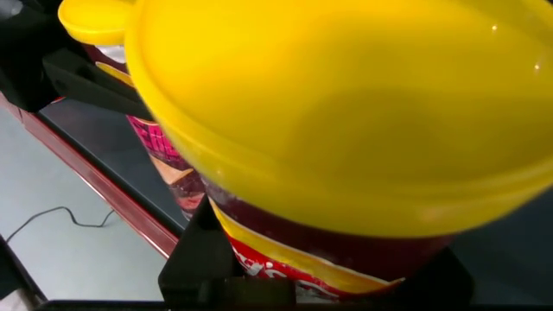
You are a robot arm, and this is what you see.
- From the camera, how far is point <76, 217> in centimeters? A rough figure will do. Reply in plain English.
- Around 132 centimetres.
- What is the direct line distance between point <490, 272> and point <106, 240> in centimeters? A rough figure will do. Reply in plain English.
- About 138 centimetres.
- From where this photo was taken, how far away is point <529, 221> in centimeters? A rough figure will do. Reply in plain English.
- 25 centimetres or so.
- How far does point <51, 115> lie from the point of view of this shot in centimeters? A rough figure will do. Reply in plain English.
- Roughly 41 centimetres.
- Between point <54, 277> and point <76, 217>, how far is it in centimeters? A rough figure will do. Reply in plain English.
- About 26 centimetres apart.
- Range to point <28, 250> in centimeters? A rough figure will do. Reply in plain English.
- 126 centimetres from the camera.
